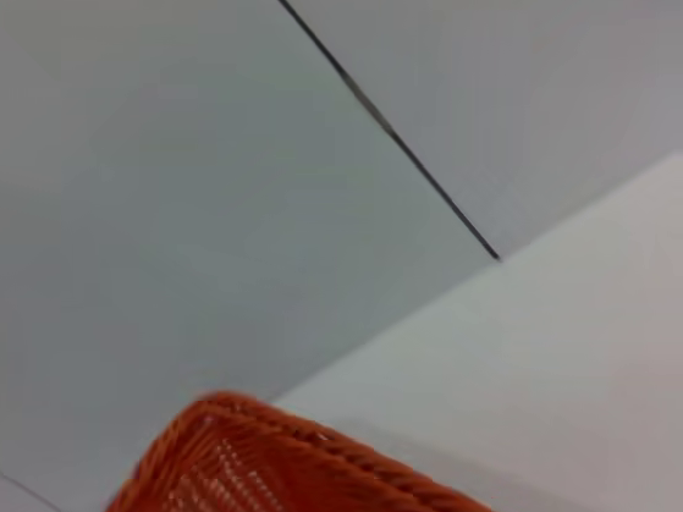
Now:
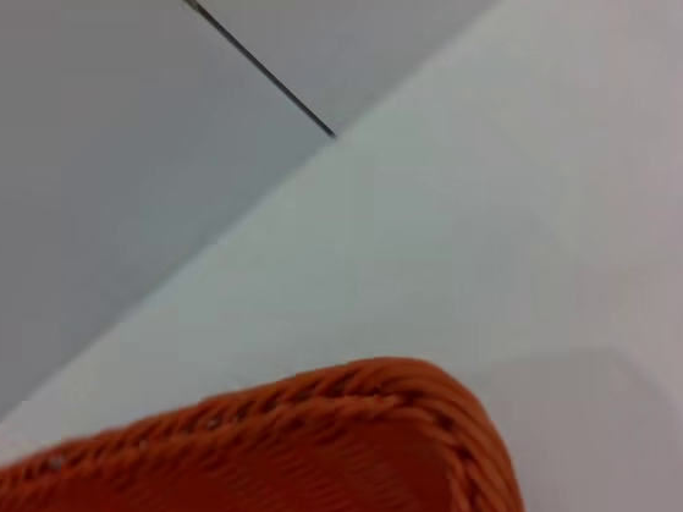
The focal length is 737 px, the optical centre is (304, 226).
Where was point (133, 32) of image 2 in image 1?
[321, 140]
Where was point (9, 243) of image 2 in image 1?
[174, 323]
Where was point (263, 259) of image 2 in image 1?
[412, 370]
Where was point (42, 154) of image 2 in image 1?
[220, 243]
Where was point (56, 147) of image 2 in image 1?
[234, 237]
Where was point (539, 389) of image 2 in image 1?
out of view
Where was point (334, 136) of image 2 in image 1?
[499, 259]
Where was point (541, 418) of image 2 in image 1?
out of view
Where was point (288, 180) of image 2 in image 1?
[444, 294]
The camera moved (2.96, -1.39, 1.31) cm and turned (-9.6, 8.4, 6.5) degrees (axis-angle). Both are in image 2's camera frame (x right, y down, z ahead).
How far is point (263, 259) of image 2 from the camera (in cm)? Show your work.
Same point in image 1: (412, 370)
Lens distortion: small
Corrected for the turn = (412, 370) rotated by (9.6, -8.4, -6.5) degrees = (310, 237)
Parallax in x = 310 − 263 = 47 px
Pixels from centre = 310 − 304 = 6 px
Depth = (focal length × move right − pixels from centre × move ahead) ÷ parallax = (737 × 2.96 − 6 × 1.31) ÷ 47 = (2181.52 − 7.86) ÷ 47 = 2173.66 ÷ 47 = 46.2 cm
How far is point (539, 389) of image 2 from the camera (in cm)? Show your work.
Same point in image 1: out of view, so can't triangulate
Estimated depth ≈ 32.2 cm
